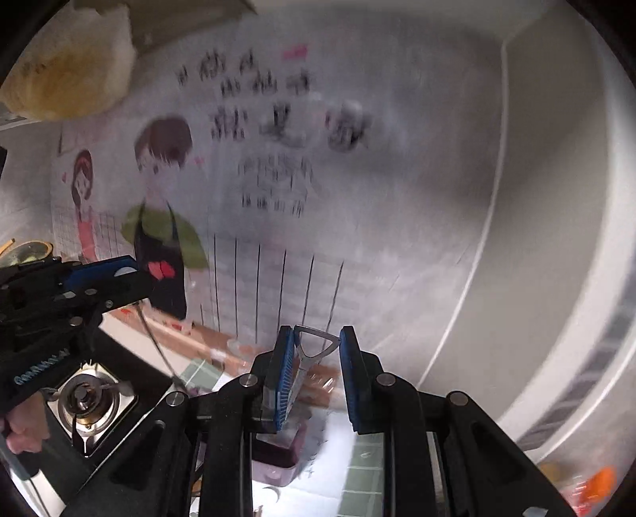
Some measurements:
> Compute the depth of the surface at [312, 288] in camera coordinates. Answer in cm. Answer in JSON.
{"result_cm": 36.0}
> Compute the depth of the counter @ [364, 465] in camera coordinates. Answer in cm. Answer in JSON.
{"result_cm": 31.3}
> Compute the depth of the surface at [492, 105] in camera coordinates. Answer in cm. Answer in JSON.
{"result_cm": 20.0}
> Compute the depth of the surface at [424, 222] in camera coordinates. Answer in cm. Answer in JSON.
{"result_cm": 28.7}
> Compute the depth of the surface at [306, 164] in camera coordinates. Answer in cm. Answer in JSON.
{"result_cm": 29.3}
